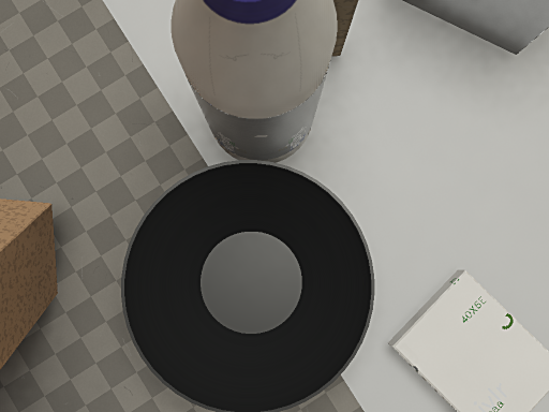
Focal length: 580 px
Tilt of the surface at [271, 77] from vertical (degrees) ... 24
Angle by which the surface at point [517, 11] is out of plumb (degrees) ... 0
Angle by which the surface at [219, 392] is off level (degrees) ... 58
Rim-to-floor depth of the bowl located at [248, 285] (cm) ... 3.9
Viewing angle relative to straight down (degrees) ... 6
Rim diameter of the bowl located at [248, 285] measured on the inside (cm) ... 10.4
